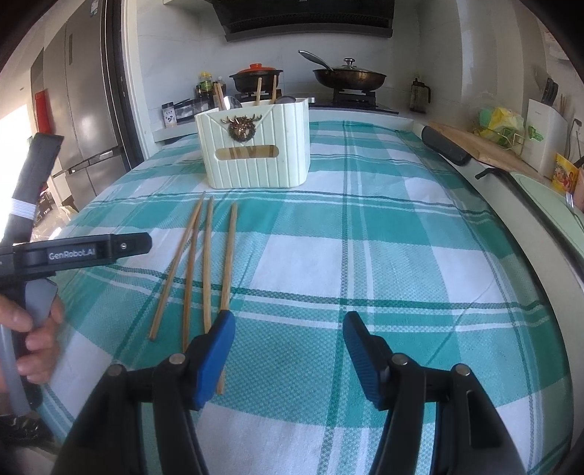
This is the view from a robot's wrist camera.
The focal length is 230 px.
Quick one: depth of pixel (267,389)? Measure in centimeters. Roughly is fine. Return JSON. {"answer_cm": 12}
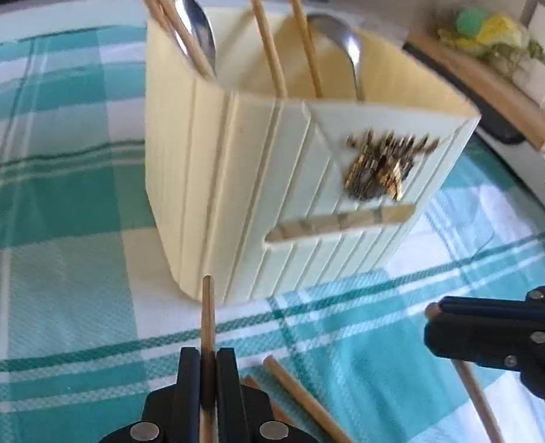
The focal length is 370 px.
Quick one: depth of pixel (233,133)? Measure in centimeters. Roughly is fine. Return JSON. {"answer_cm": 12}
